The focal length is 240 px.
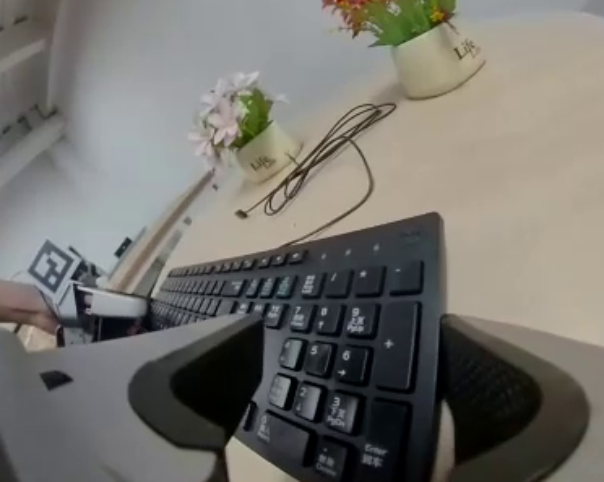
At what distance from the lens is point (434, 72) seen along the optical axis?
0.704 feet

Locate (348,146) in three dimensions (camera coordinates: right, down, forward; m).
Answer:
(0.061, -0.127, 0.311)

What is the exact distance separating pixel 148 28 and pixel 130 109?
31.03 inches

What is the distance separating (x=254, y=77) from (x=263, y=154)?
5.59 inches

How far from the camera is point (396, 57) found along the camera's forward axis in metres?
0.24

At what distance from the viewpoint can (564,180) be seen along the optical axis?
0.280 ft

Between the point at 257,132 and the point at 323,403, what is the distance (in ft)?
1.35

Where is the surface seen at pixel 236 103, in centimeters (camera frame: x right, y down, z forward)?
(-11.2, -21.3, 35.2)

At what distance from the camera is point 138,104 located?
1656 millimetres

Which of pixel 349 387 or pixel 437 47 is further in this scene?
pixel 437 47

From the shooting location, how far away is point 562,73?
11.1 centimetres

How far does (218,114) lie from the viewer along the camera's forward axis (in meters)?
0.35

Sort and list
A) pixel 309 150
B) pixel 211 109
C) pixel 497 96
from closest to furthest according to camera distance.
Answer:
1. pixel 497 96
2. pixel 211 109
3. pixel 309 150

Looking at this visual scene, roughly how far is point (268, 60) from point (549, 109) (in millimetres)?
1378

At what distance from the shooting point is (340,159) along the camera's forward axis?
0.989ft

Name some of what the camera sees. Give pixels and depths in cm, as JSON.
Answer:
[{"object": "keyboard", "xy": [338, 331], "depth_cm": 12.5}]

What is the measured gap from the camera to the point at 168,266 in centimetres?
56.0

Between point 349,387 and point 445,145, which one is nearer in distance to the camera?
point 349,387
